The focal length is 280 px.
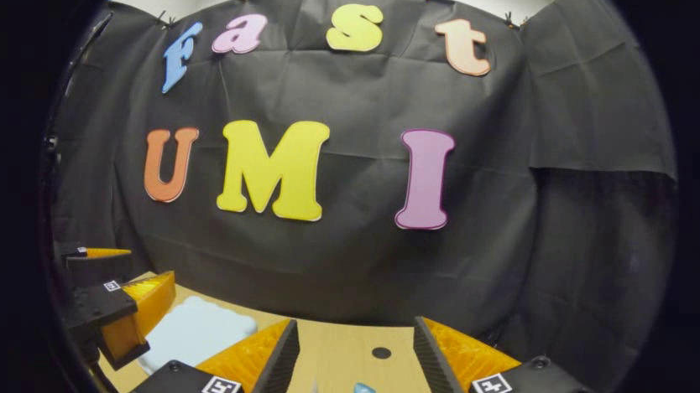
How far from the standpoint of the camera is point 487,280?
745 mm

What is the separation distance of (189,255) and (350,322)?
0.62 m

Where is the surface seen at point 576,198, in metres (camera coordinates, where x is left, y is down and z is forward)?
(-0.720, -0.002, 0.617)

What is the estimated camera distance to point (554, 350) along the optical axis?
52.3 centimetres

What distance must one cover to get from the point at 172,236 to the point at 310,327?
2.042 ft

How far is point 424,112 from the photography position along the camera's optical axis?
2.492 ft

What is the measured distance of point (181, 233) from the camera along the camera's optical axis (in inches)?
31.90

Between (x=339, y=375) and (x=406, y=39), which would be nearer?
(x=339, y=375)

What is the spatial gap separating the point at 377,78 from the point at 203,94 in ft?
2.09

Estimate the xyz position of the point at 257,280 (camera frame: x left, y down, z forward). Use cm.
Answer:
(29.8, 30.1, 77.0)

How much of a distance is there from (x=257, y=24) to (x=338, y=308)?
48.66 inches

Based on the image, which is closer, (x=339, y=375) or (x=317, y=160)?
(x=339, y=375)

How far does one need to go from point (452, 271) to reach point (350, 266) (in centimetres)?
32.6

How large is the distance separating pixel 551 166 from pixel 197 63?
1413 millimetres

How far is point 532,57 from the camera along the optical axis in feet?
2.52

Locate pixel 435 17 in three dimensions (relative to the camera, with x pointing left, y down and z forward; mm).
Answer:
(-331, -827, 791)

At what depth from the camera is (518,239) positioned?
74.5 centimetres

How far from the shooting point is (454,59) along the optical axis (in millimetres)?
777

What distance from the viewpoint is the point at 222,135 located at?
0.79 m

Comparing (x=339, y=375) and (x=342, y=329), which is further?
(x=342, y=329)

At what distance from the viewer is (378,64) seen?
30.21 inches
